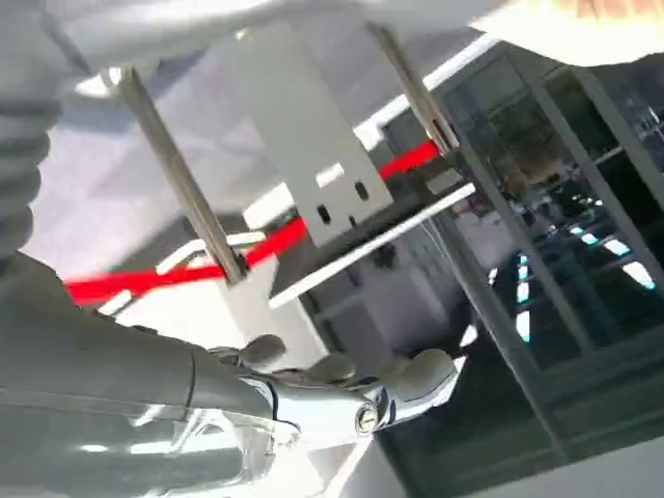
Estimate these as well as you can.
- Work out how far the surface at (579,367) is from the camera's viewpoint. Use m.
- The depth is 3.092 meters.
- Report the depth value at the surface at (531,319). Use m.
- It's about 3.229 meters away.
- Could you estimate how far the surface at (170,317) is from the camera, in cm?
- 322.6 centimeters.
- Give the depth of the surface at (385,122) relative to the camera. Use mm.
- Somewhere near 3503 millimeters.
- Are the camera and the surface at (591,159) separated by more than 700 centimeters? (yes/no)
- No
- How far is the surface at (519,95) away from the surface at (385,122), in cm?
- Approximately 99.9 centimeters.
